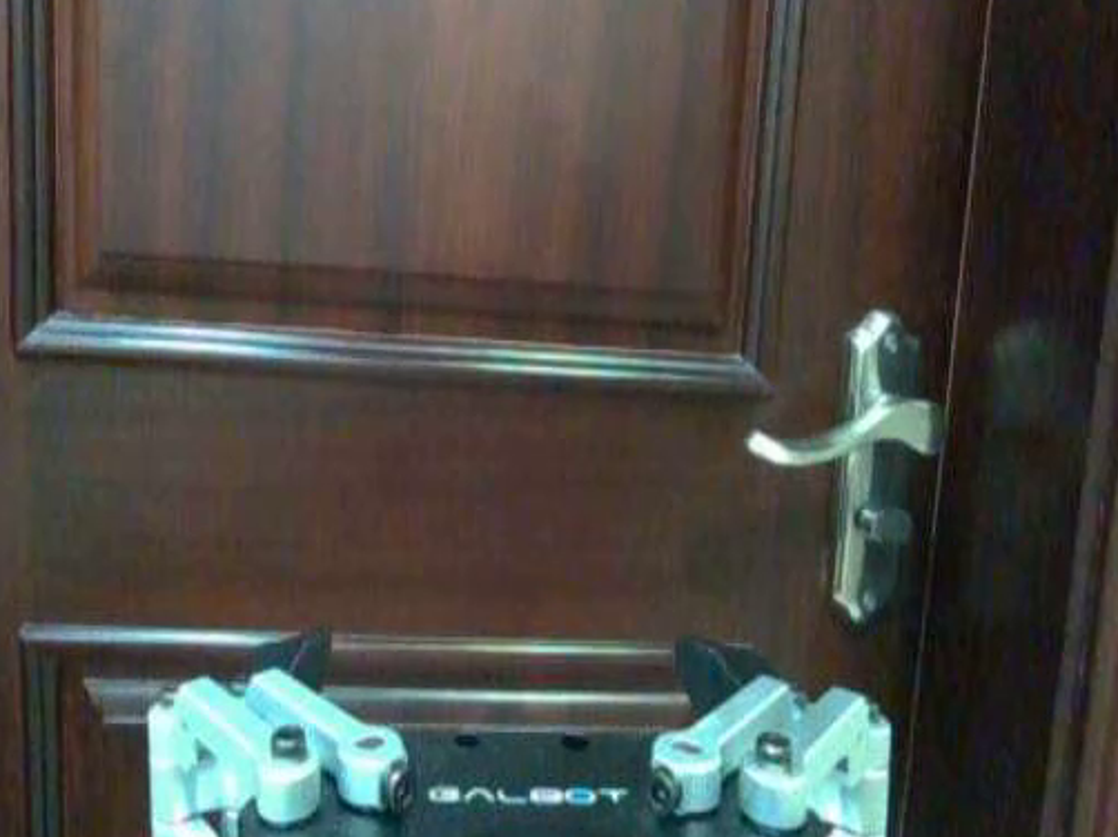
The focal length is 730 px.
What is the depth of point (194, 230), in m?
0.378
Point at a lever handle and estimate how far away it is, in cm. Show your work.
Location: (911, 424)
Edges: (746, 440), (944, 423)
Size in the image = √((944 − 746)² + (440 − 423)²) = 199 px
True size ≈ 11.2 cm
Depth = focal length × true size / size in the image = 730 × 11.2 / 199 = 41.1 cm
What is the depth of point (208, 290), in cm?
38.3
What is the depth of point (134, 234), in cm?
37.5
